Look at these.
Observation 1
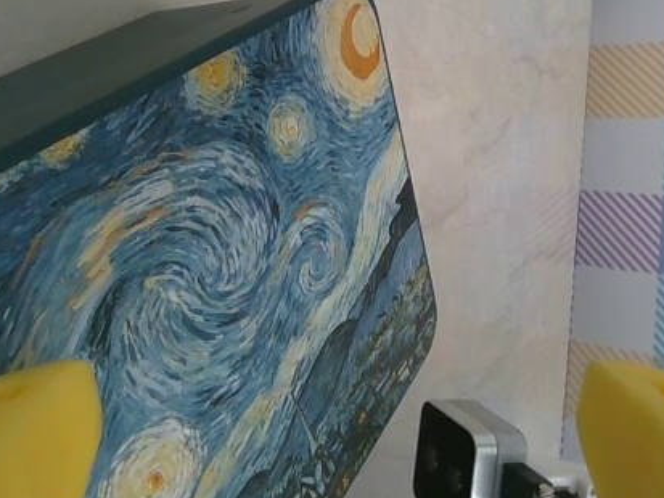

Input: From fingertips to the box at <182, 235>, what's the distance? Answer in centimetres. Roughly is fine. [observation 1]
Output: around 4 centimetres
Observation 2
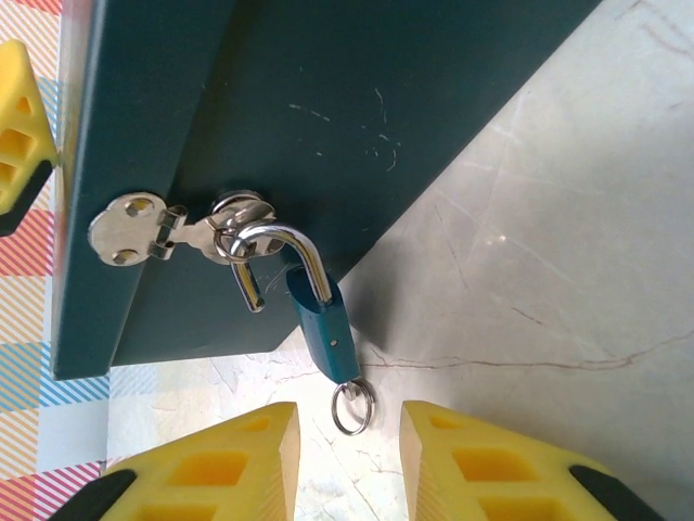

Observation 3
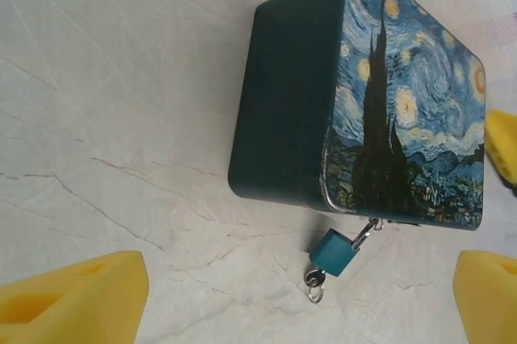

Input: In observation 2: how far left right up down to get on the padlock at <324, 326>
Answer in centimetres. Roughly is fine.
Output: left by 1 centimetre, up by 1 centimetre
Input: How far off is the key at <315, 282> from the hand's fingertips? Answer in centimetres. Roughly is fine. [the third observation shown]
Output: around 17 centimetres
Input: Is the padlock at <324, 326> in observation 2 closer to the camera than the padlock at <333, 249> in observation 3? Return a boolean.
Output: true
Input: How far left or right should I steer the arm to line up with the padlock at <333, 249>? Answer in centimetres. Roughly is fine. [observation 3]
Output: right by 2 centimetres
